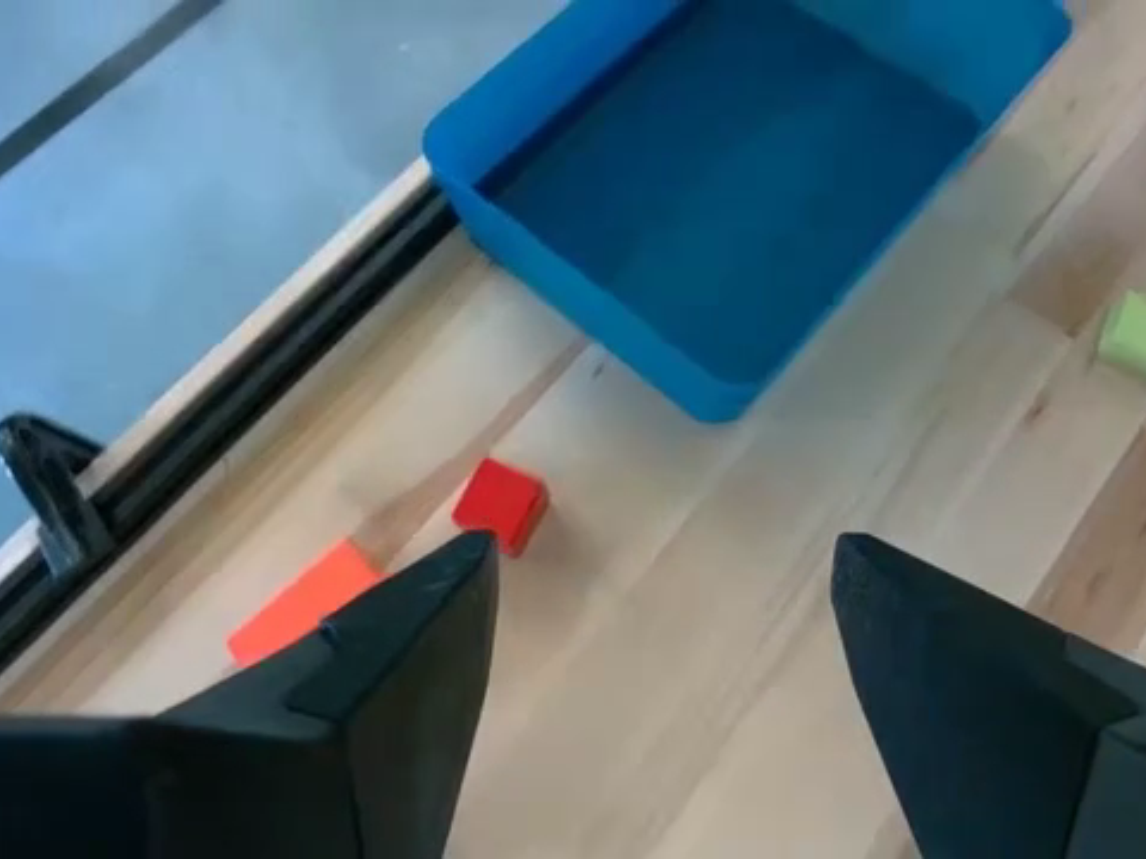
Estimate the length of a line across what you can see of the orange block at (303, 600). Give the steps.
Physical size ≈ 6.3 cm
Opposite edges: (230, 654), (367, 554)
Size in the image = √((367 - 230)² + (654 - 554)²) = 170 px
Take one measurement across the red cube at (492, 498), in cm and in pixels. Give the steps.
Physical size ≈ 3.3 cm
Opposite edges: (466, 484), (537, 524)
Size in the image = √((537 - 466)² + (524 - 484)²) = 81 px
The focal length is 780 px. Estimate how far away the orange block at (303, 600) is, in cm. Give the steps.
Depth = focal length · physical size / size in the image = 780 · 6.3 / 170 = 28.9 cm
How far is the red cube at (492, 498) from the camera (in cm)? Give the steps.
Depth = focal length · physical size / size in the image = 780 · 3.3 / 81 = 31.8 cm
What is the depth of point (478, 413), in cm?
35.9
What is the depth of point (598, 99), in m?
0.414
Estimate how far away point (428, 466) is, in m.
0.351
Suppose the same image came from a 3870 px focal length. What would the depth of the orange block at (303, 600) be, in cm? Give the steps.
Depth = focal length · physical size / size in the image = 3870 · 6.3 / 170 = 143.4 cm
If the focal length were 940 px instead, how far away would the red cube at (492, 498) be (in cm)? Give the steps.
Depth = focal length · physical size / size in the image = 940 · 3.3 / 81 = 38.3 cm
